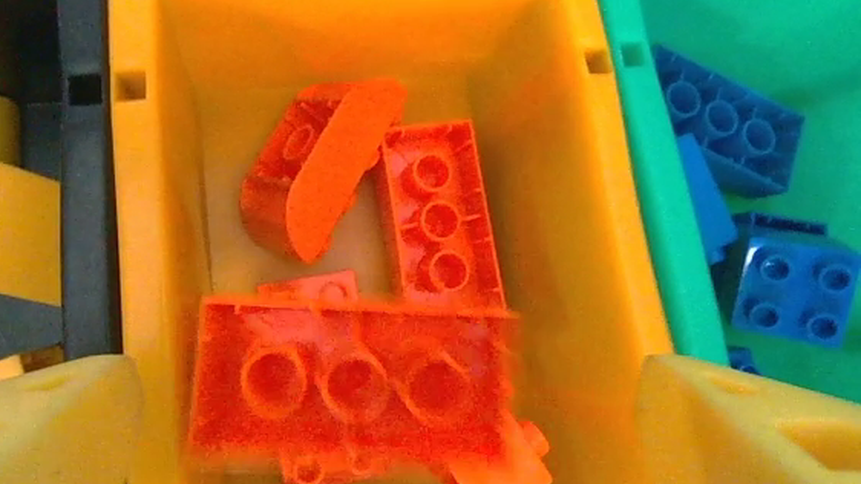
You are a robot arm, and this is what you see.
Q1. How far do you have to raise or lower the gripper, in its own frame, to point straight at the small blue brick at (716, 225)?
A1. Down 3.1 cm.

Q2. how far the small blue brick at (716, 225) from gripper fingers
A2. About 15.0 cm.

